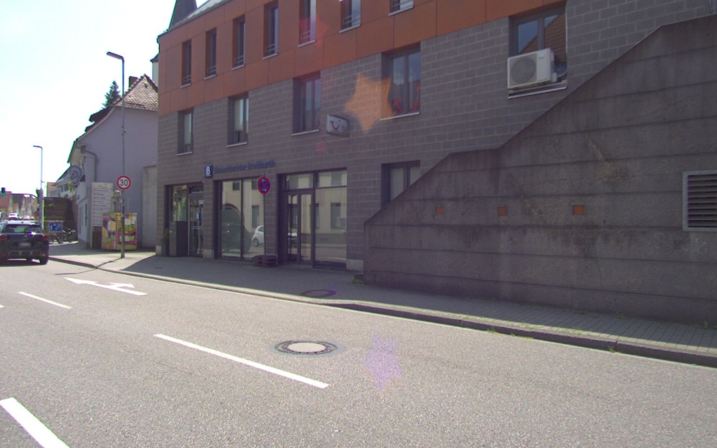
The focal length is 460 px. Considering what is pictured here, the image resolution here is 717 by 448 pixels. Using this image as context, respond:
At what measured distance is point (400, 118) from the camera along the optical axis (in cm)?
1231

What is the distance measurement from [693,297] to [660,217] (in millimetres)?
1162

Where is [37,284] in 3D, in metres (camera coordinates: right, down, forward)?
(-7.85, 1.43, 10.80)

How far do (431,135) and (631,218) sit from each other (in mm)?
5316

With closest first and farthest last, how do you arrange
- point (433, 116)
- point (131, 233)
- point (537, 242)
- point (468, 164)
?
point (537, 242) < point (468, 164) < point (433, 116) < point (131, 233)

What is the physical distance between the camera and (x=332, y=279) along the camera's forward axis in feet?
36.3

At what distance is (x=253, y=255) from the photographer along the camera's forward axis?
16531 mm

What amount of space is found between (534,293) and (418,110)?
5918 millimetres

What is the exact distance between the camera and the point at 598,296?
7.73 metres

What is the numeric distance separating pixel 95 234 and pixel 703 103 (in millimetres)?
25694

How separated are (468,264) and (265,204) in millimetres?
10240

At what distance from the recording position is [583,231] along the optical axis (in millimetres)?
7816

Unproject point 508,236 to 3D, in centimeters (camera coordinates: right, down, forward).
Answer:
(268, 22, 858)

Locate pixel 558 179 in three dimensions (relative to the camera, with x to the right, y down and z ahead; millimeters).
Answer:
(3327, -733, 8054)

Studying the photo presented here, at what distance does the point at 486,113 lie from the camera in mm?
10914

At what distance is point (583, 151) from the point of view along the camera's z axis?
308 inches

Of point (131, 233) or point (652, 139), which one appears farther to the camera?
point (131, 233)

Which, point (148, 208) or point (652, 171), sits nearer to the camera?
point (652, 171)

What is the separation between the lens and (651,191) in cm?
732

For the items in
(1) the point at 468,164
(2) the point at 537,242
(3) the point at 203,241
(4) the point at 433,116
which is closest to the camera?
(2) the point at 537,242

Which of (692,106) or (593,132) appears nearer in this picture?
(692,106)

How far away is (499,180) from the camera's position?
8.66 m

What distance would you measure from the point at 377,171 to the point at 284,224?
163 inches
